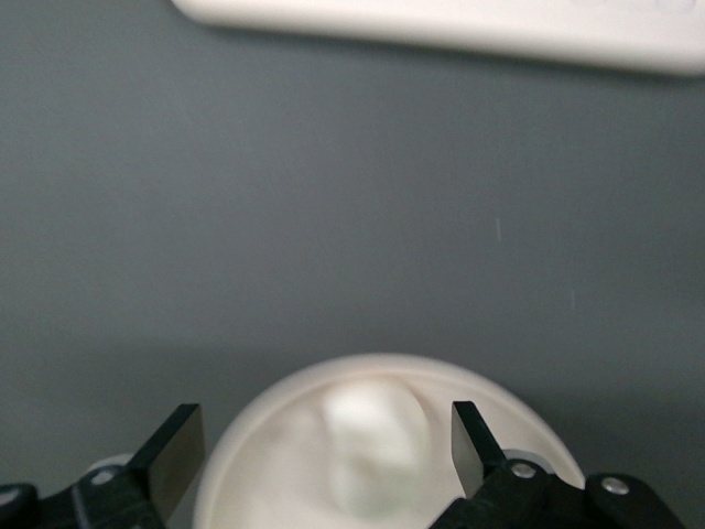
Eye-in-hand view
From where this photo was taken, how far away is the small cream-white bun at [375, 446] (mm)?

225 mm.

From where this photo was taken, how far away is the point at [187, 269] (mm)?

241 mm.

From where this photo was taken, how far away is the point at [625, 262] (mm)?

213 mm.

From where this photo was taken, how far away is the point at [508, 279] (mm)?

220 mm.

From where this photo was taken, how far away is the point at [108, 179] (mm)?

245 mm.

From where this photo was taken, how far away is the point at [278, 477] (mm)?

230 mm.

